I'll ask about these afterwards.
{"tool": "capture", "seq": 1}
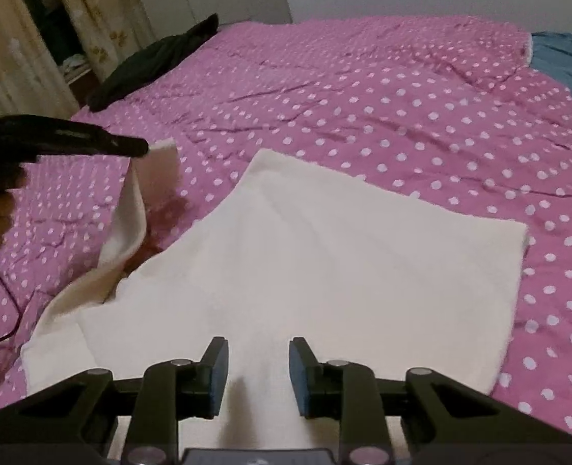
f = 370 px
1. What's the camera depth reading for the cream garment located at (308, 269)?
About 27.3 cm.
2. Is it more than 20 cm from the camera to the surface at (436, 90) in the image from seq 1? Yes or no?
Yes
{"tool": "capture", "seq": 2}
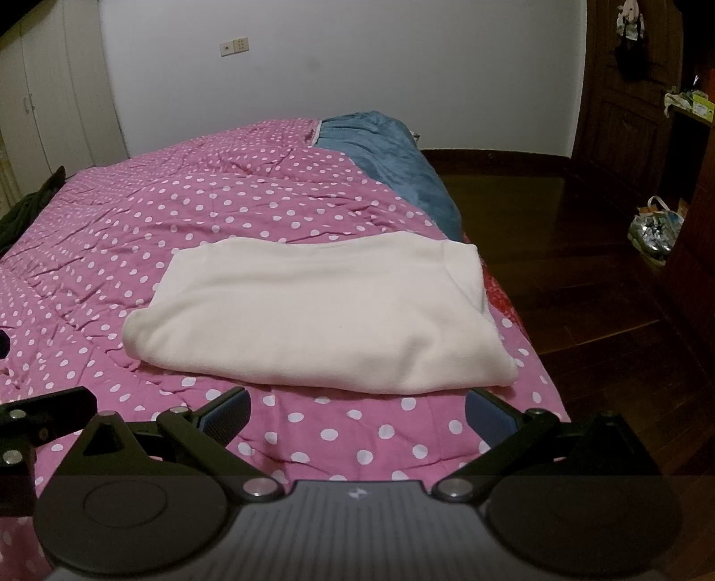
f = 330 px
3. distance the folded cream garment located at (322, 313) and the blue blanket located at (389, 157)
Looks like 59.9 cm.
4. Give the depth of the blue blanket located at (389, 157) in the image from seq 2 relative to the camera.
Looks like 70.9 cm.
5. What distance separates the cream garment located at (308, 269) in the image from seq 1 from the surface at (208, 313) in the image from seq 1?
That's roughly 7.9 cm.
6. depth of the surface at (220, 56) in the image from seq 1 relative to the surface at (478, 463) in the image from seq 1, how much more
90.3 cm behind.
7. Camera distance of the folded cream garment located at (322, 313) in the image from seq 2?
That's 23.3 cm.
